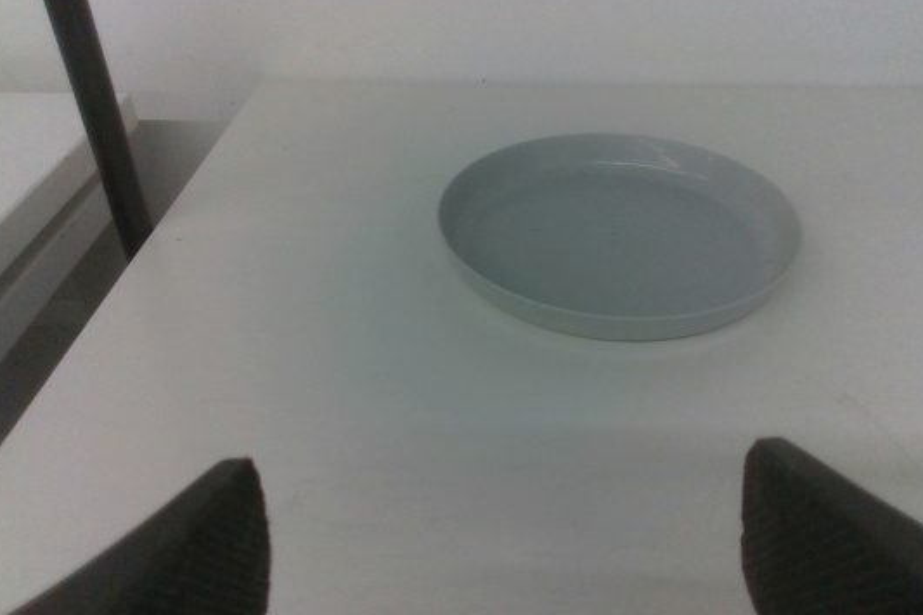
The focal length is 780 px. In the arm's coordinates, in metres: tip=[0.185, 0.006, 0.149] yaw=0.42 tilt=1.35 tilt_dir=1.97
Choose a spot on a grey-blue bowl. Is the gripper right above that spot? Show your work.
Grey-blue bowl: at (619, 234)
Where the gripper would land: below the picture
Offset right in the picture ≈ 0.073 m
Offset up in the picture ≈ 0.286 m
Picture right, in the arm's axes = (cos(yaw), sin(yaw)) = (cos(0.42), sin(0.42)) = (0.913, 0.408)
Picture up, in the arm's axes = (-sin(yaw), cos(yaw)) = (-0.408, 0.913)
Move = offset right × picture right + offset up × picture up = 0.073 × (0.913, 0.408) + 0.286 × (-0.408, 0.913) = (-0.050, 0.291) m
Target = tip + move = (0.185, 0.006) + (-0.050, 0.291) = (0.135, 0.297) m
Distance to move = √((-0.050)² + 0.291²) = 0.295 m
Lined up (within 0.02 m)? 0.295 ≥ 0.02, so no
